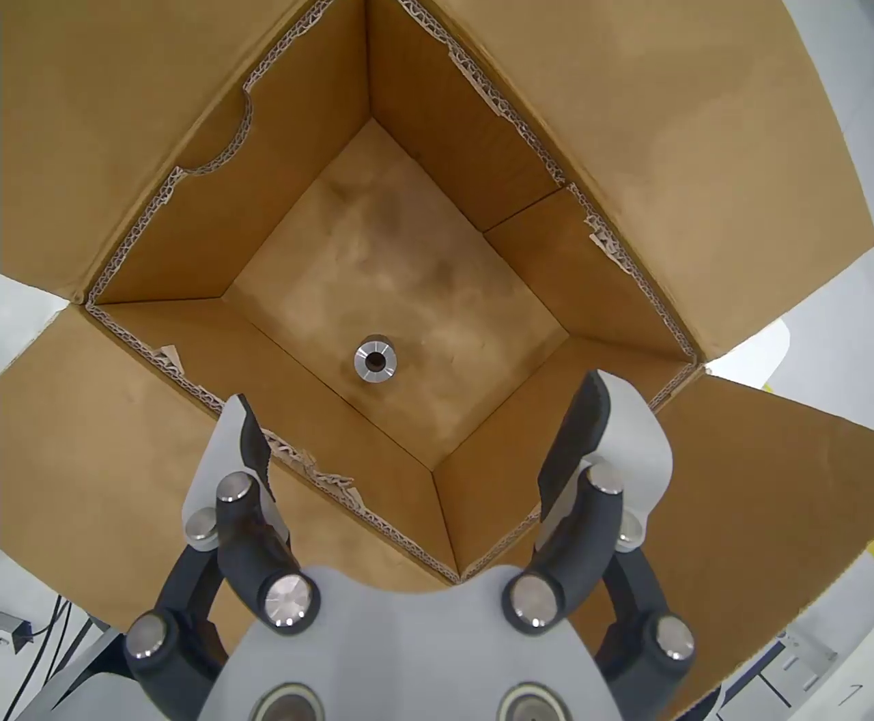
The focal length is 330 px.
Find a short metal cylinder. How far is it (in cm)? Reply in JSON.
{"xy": [374, 356], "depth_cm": 30.1}
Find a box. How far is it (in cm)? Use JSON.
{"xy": [523, 194], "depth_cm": 21.3}
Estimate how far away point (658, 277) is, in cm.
19.1
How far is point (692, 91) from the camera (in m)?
0.145
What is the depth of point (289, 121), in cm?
19.3
